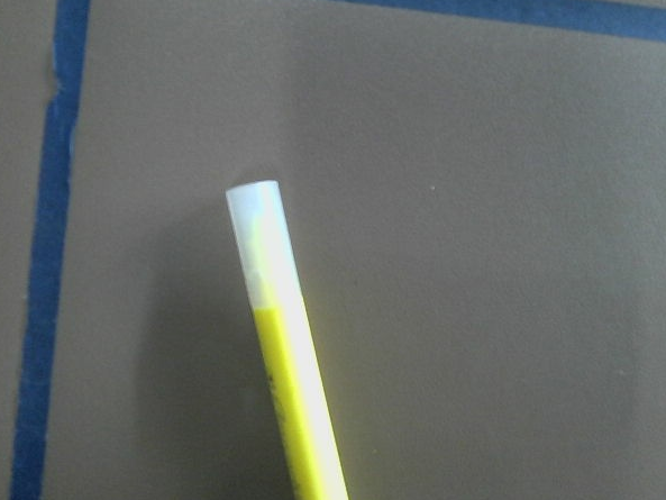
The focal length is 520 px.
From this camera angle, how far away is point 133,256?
161 mm

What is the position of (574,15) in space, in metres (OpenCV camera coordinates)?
(0.076, -0.074, 0.162)

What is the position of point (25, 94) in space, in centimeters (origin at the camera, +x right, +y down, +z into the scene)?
(-9.5, -4.8, 15.7)

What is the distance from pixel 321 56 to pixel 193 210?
0.062 metres

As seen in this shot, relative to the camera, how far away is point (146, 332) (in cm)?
16.2

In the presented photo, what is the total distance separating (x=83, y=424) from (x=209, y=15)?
13.3 cm

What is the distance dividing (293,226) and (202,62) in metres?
0.058

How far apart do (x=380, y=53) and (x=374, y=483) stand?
0.136 metres

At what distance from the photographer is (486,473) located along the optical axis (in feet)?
0.550

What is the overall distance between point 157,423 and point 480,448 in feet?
0.336

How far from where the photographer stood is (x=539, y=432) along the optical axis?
0.550 ft

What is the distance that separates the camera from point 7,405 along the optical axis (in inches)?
6.37

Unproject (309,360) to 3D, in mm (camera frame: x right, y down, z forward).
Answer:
(-7, 32, 154)

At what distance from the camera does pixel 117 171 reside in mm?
160

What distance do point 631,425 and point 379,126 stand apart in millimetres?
126

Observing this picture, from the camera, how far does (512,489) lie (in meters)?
0.168

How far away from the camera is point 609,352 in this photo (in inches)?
6.59

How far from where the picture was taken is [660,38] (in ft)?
0.535
